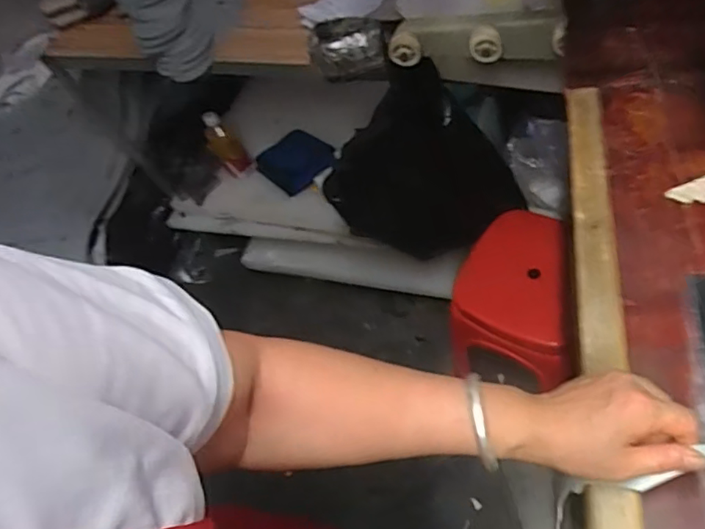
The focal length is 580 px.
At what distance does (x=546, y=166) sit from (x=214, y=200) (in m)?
0.807

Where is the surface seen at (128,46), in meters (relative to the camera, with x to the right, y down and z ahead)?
(-0.402, -0.406, 1.204)

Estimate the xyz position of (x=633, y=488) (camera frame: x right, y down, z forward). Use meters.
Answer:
(0.193, 0.155, 0.361)

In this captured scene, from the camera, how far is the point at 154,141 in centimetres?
168.4

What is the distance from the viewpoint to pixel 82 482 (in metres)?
0.233

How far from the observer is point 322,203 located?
4.638 feet

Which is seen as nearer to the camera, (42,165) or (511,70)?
(511,70)

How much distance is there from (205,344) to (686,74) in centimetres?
55.7

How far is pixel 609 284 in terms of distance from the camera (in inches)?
17.73

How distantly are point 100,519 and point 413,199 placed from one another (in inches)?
34.97

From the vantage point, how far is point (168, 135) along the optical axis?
65.75 inches

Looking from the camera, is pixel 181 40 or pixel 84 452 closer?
pixel 84 452

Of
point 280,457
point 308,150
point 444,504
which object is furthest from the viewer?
point 308,150

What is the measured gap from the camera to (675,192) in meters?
0.496

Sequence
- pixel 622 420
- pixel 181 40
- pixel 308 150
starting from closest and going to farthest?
1. pixel 622 420
2. pixel 181 40
3. pixel 308 150

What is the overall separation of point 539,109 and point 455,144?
401 millimetres

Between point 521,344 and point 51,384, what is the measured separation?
0.869 m

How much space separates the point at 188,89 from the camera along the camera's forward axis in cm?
153.7

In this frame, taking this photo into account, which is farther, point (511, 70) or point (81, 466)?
point (511, 70)

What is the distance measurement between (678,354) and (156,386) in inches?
14.63

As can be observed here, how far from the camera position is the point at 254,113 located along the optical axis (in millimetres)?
1569

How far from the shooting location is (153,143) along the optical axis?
1.688m

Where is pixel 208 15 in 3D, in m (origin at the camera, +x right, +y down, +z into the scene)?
(-0.245, -0.449, 1.133)
